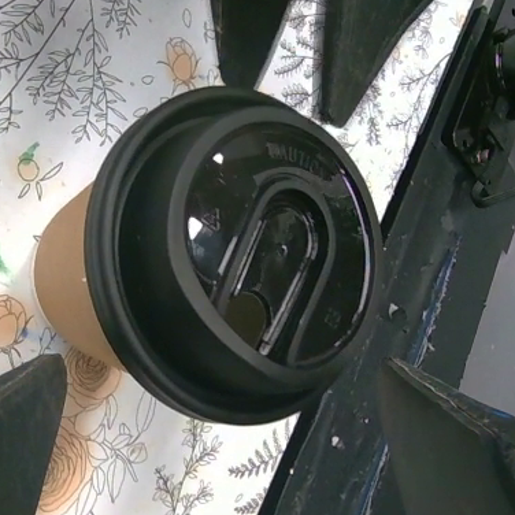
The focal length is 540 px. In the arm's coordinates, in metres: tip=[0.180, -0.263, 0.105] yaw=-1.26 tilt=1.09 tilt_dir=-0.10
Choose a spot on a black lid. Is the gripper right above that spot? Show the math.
Black lid: at (232, 232)
Spot straight below the gripper: (221, 369)
Error right in the picture ≈ -0.015 m (measured parallel to the ground, though from here the point appears right of the landing spot)
Error up in the picture ≈ 0.033 m
Picture right, in the arm's axes = (cos(yaw), sin(yaw)) = (cos(-1.26), sin(-1.26)) = (0.306, -0.952)
Picture up, in the arm's axes = (-sin(yaw), cos(yaw)) = (0.952, 0.306)
Move = error right × picture right + error up × picture up = -0.015 × (0.306, -0.952) + 0.033 × (0.952, 0.306) = (0.027, 0.024) m
New position = tip + move = (0.180, -0.263) + (0.027, 0.024) = (0.207, -0.239) m
Distance to move = √(0.027² + 0.024²) = 0.036 m
Lined up (within 0.02 m)? 0.036 ≥ 0.02, so no
